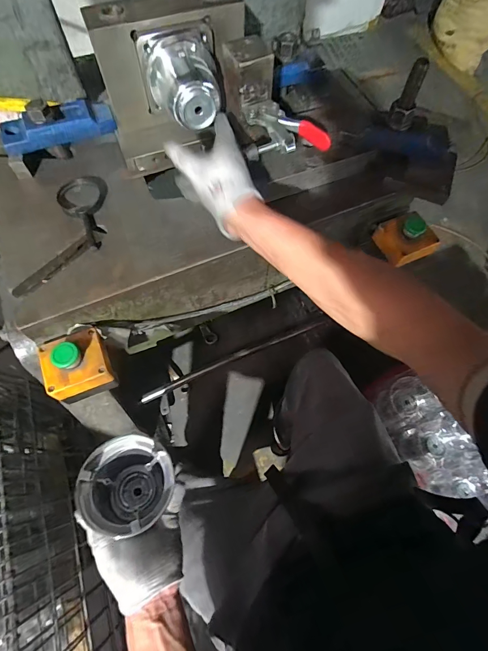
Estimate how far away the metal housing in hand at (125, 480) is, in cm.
37.2
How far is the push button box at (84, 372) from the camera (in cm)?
46.5
